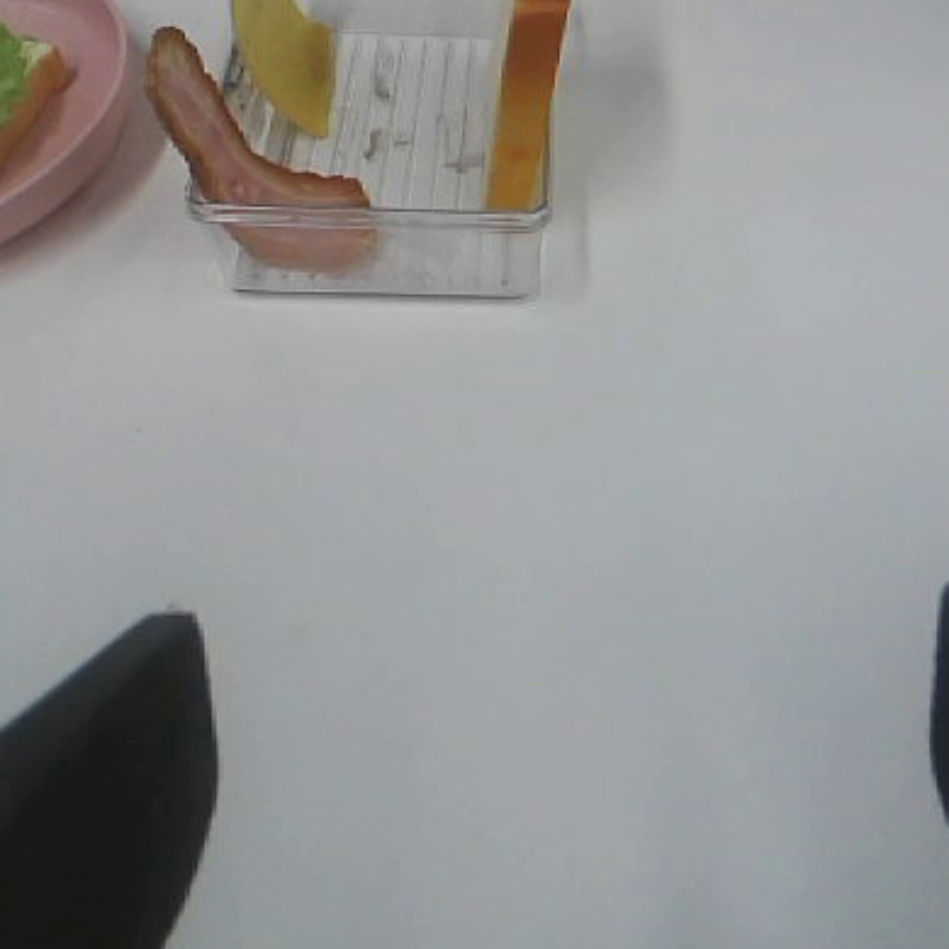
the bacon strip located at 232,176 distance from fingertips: 36.4 centimetres
